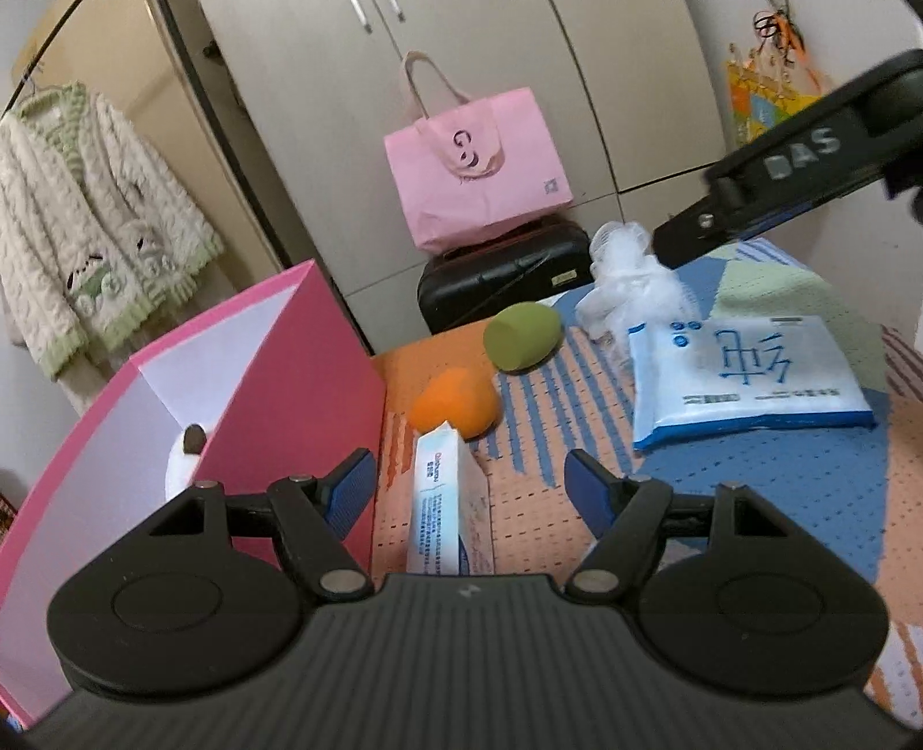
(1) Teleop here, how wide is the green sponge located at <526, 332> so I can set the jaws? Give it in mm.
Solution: Looks like 53 mm.
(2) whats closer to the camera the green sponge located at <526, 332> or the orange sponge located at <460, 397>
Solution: The orange sponge is closest.
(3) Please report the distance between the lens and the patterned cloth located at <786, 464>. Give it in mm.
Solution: It's about 146 mm away.
